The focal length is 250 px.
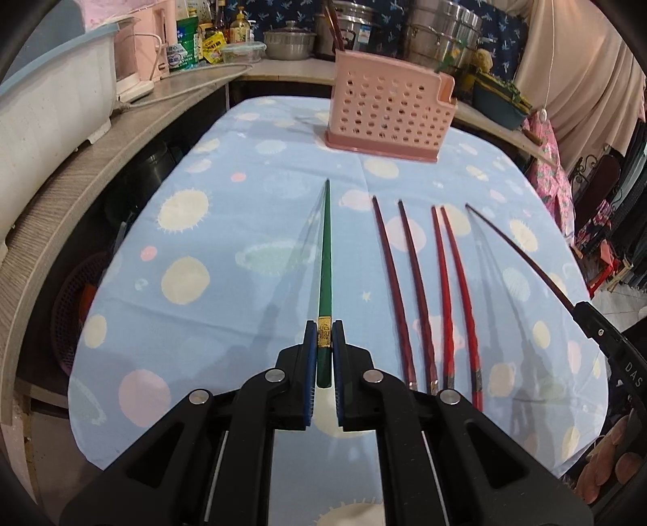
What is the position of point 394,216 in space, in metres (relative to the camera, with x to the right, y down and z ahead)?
(0.078, -0.051, 0.264)

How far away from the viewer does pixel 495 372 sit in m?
0.170

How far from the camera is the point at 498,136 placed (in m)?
0.577

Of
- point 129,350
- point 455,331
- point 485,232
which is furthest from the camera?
point 485,232

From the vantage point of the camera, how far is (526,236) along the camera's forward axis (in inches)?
11.22

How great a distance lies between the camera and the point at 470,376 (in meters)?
0.167

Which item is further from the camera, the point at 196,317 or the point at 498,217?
the point at 498,217

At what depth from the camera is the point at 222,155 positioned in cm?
30.2

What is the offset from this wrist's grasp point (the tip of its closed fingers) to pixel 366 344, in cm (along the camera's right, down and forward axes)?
(3.2, 2.7, 4.9)

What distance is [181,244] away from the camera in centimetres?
21.2

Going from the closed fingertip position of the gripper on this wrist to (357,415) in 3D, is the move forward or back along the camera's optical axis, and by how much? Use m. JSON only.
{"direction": "back", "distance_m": 0.068}

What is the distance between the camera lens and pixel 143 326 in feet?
0.530

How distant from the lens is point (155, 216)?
230 millimetres

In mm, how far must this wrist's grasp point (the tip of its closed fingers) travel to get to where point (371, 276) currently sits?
97

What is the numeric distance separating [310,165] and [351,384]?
28.3 centimetres

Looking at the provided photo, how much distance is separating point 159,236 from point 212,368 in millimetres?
147

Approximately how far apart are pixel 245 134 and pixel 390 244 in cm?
28.5

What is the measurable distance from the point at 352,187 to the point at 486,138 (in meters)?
0.650

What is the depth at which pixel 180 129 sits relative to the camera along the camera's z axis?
0.463m

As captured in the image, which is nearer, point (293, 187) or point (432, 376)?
point (432, 376)

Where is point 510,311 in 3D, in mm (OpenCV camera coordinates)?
(199, 53, 208)

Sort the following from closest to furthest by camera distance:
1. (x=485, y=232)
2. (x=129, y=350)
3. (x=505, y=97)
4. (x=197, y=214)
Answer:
1. (x=129, y=350)
2. (x=197, y=214)
3. (x=485, y=232)
4. (x=505, y=97)

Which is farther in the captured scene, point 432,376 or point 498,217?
point 498,217

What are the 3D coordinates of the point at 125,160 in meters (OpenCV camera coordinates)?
(-0.240, -0.124, 0.210)

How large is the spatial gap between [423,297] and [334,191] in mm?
152

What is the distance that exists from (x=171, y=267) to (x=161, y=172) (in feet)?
1.256

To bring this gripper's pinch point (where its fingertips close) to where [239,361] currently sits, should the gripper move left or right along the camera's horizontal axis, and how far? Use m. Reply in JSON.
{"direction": "left", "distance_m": 0.060}
